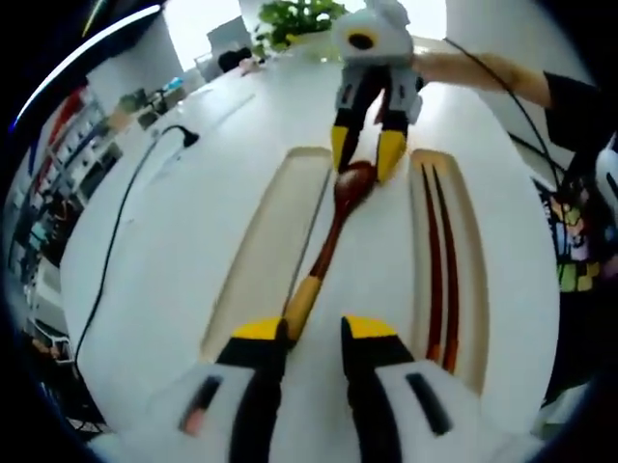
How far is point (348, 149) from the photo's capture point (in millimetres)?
187

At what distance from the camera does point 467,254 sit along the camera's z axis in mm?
132

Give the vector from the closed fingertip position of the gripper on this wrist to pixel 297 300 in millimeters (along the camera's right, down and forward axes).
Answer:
(-10, -2, 6)

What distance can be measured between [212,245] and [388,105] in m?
0.21

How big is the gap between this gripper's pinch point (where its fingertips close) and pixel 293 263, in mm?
40

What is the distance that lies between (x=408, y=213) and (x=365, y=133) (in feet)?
0.44

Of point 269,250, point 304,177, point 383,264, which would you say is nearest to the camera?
point 383,264

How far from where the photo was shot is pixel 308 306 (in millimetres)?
129

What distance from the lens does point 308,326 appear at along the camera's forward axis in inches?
4.98

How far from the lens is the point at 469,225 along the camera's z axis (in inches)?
5.72

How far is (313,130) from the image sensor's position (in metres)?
0.26

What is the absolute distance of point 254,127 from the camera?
0.29 meters

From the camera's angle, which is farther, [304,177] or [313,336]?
[304,177]

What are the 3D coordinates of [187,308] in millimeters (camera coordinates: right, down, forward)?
(-113, 70, 142)

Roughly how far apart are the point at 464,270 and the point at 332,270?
0.11m

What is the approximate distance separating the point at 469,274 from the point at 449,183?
99 millimetres

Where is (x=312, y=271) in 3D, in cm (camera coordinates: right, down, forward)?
(-0.3, 3.2, 14.5)

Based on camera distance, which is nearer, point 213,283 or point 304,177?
point 213,283

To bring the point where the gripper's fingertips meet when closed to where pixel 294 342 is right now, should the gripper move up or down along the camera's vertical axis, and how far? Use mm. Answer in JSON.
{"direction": "down", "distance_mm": 27}

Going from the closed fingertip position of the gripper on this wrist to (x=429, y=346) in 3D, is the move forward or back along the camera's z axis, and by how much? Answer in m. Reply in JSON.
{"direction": "back", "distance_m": 0.023}

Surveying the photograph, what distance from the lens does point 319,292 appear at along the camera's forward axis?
0.14 m

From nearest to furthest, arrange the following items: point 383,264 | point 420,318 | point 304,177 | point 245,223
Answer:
point 420,318 → point 383,264 → point 245,223 → point 304,177

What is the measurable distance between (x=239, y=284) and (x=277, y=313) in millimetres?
41

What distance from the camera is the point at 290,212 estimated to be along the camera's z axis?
0.18 m

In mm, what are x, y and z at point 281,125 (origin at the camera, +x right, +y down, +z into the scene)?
(-52, -156, 277)

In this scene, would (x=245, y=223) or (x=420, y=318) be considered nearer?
(x=420, y=318)

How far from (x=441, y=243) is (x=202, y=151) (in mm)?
353
